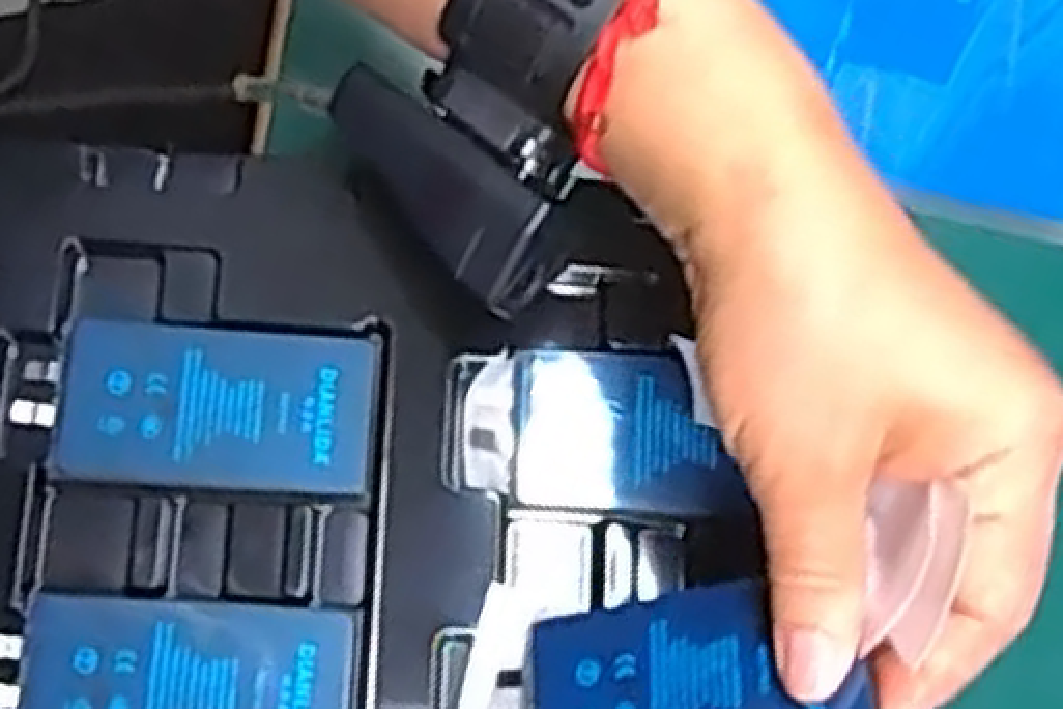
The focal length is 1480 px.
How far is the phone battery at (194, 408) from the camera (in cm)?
39.6
